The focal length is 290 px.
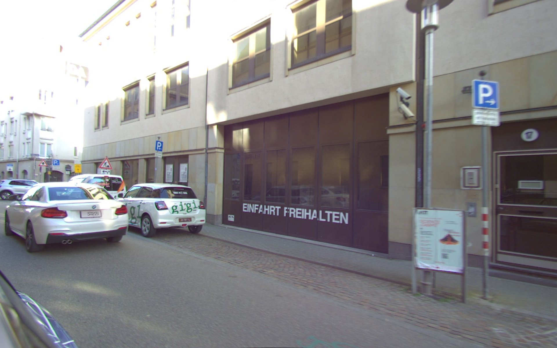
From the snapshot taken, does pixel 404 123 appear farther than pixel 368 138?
No

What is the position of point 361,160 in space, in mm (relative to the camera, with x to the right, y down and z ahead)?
(2410, -334, 8027)

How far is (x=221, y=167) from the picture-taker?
12127 mm

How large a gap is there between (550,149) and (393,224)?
3355 mm

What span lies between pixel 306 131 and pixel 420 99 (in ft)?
11.3

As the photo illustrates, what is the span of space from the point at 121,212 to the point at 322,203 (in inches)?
213

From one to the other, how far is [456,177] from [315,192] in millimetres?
4010

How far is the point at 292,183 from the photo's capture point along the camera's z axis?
9.65m

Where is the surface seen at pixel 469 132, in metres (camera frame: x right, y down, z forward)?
(3.98, -0.80, 5.90)

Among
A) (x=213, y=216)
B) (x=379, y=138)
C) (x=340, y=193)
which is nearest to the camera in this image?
(x=379, y=138)

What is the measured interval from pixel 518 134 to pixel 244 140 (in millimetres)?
8289

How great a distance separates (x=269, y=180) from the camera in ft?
34.3

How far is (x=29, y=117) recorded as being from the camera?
29462mm

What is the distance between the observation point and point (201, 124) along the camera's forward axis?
12.7 metres

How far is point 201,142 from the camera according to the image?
12657 millimetres

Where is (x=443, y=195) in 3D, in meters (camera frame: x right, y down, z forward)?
(3.62, 0.46, 6.17)

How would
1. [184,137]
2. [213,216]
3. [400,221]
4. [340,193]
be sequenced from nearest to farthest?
[400,221] → [340,193] → [213,216] → [184,137]

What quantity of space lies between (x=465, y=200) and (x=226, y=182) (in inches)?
338

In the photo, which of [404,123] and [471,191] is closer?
[471,191]

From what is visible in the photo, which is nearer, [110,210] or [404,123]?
[110,210]

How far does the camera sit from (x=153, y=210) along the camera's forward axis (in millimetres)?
7751

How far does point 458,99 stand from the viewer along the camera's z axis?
6047 mm

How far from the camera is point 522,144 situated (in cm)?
542
